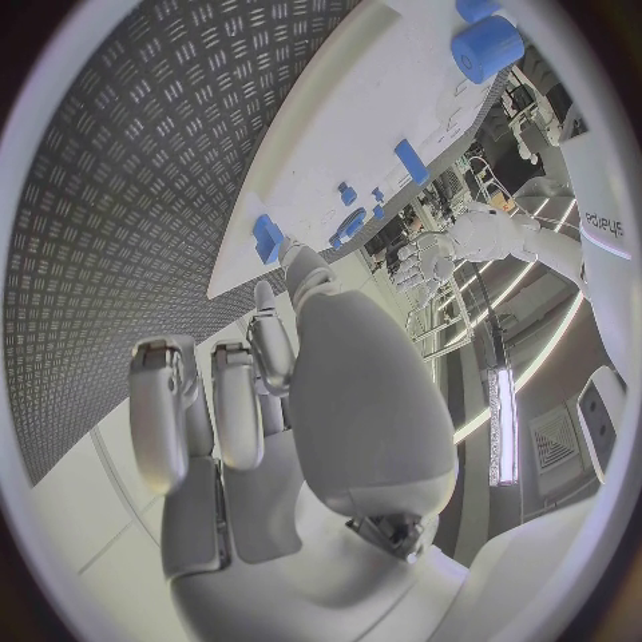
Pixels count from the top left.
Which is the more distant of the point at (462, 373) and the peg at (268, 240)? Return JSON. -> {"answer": "point at (462, 373)"}
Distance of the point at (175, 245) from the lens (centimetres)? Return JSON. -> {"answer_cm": 8.7}
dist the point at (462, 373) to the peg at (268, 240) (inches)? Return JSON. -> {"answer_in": 144.6}
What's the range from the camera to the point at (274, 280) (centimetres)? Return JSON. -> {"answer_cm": 27.8}
